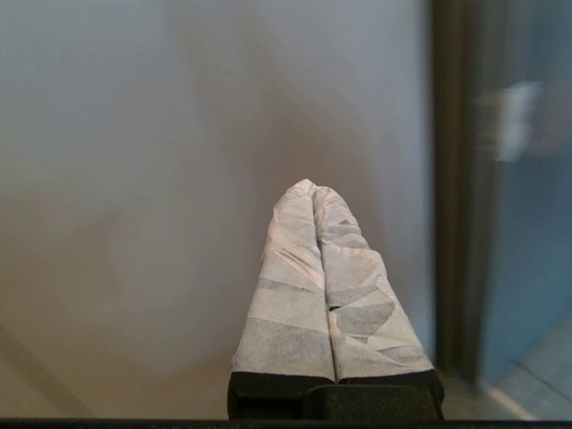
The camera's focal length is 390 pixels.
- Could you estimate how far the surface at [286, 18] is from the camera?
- Around 355 mm
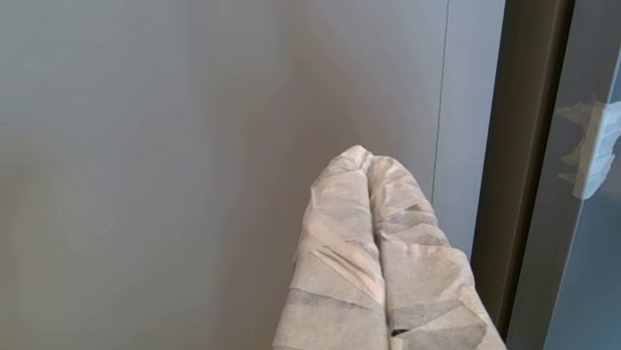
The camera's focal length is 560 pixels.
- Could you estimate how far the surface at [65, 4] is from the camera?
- Around 299 mm
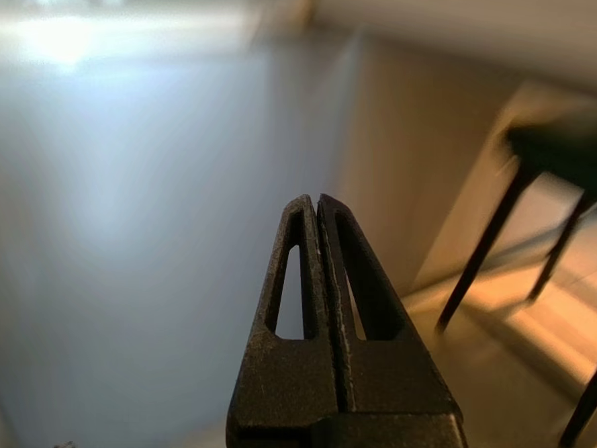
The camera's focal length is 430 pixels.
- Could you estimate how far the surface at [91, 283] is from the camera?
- Around 626 mm
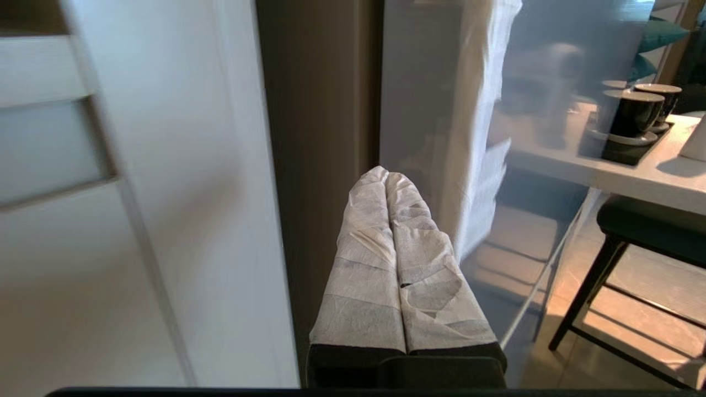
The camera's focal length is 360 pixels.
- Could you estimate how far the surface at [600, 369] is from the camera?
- Around 1247 mm
